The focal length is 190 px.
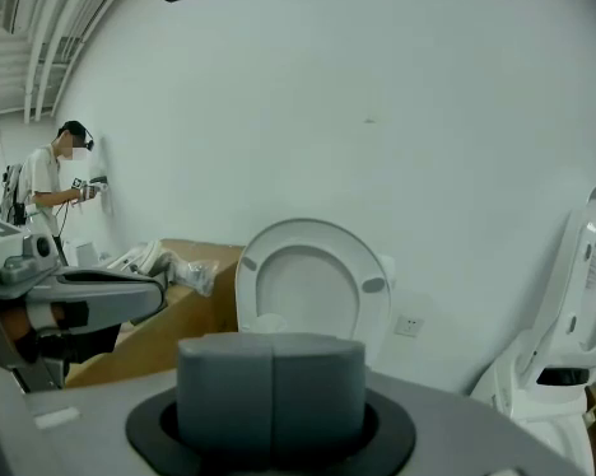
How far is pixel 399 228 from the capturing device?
0.505 meters

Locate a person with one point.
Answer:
(54,187)

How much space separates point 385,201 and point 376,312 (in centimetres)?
29.8

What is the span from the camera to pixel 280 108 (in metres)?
0.522

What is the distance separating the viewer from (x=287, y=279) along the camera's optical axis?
1.353ft

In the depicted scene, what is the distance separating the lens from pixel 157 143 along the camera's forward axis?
2.381 feet

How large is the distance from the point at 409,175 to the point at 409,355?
0.616 m

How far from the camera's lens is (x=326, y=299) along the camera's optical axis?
387 mm

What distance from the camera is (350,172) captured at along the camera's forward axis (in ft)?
1.677

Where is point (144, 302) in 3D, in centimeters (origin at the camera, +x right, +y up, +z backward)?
(-11.8, -4.7, -11.5)

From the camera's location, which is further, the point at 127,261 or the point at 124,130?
the point at 124,130

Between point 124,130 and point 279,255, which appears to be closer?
point 279,255

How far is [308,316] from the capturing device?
0.408m

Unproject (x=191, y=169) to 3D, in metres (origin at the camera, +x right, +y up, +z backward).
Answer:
(-0.416, 0.286, -0.693)

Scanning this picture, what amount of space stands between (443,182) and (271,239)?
44.9 cm

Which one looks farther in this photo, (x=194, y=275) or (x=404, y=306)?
(x=404, y=306)

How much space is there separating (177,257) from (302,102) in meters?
0.567

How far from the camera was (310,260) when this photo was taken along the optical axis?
0.384 m
